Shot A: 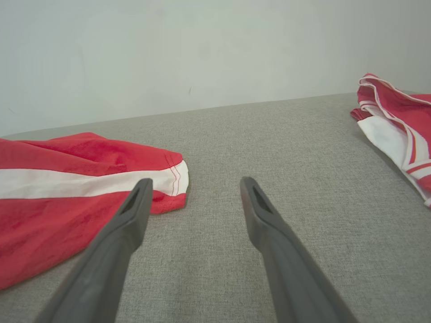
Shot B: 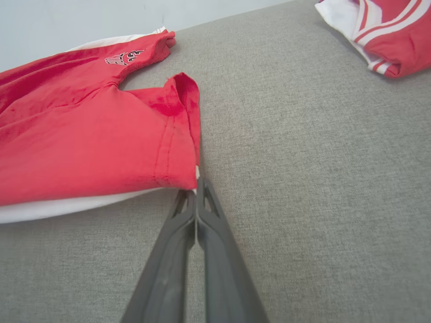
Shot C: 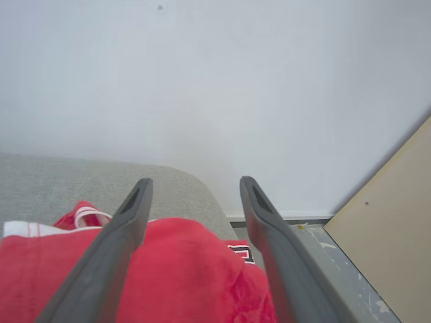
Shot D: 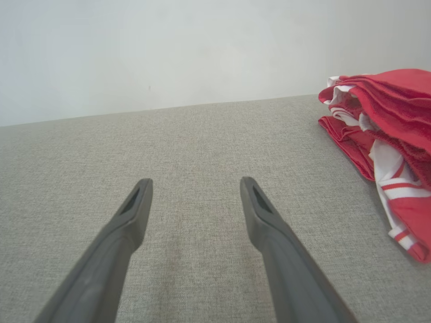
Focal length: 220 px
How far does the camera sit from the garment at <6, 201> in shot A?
17.5 cm
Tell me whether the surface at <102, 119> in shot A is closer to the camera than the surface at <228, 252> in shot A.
no
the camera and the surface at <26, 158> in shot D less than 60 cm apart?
yes
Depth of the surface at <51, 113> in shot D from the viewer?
57.1 cm
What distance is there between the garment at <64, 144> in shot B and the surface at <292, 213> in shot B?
19.0 cm
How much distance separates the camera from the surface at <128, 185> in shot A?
20.9 cm
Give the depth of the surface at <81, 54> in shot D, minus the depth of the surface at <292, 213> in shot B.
37.6 cm
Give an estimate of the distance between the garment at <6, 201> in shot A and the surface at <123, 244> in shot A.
18.1 cm
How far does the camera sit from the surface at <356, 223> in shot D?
16.7 cm
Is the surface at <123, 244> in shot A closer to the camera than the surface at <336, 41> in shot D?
yes
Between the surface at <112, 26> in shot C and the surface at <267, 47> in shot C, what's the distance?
28.3 cm
